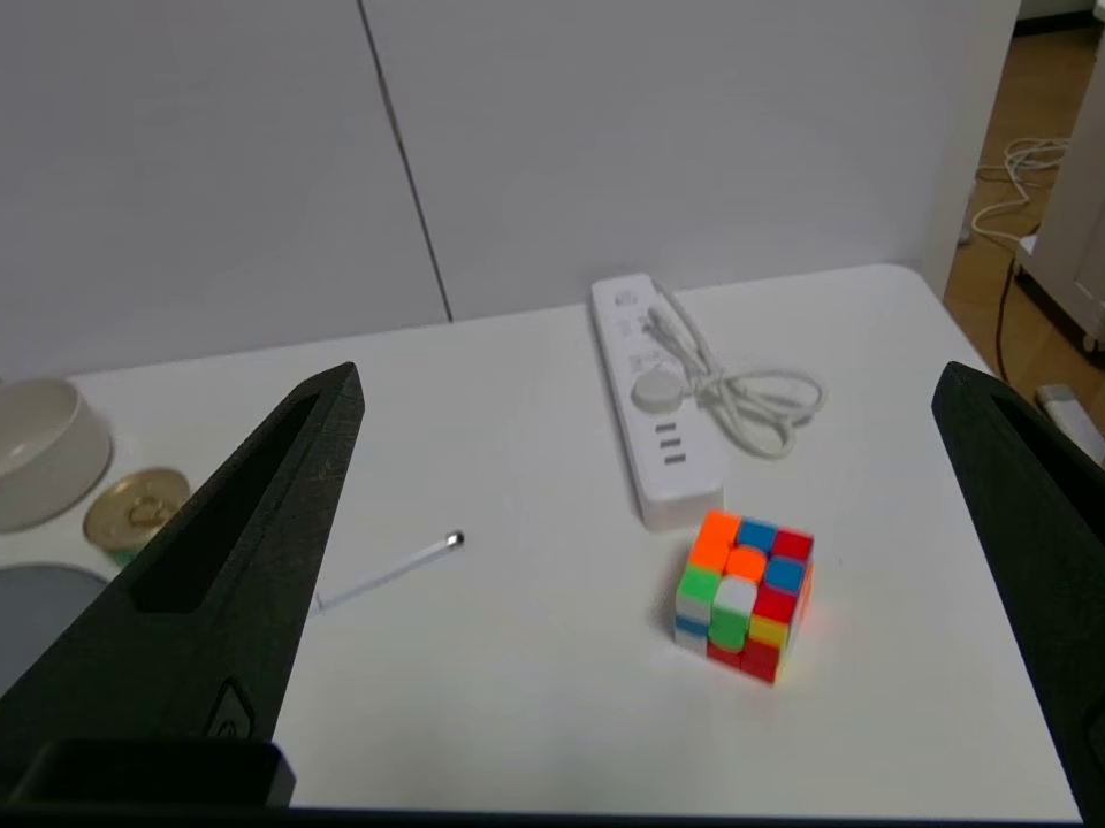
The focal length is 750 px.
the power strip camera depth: 0.485 m
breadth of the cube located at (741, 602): 0.061 m
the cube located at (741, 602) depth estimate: 0.362 m
